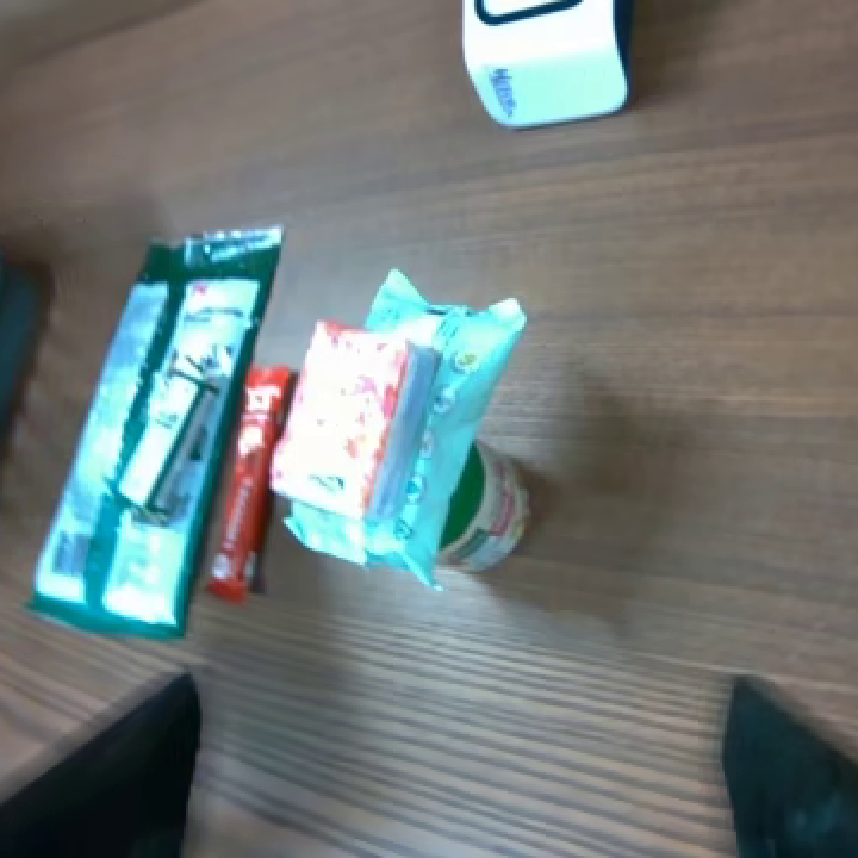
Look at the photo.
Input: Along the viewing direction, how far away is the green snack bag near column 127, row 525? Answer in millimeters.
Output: 521 mm from the camera.
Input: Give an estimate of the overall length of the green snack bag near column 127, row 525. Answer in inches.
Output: 11.6 in or so.
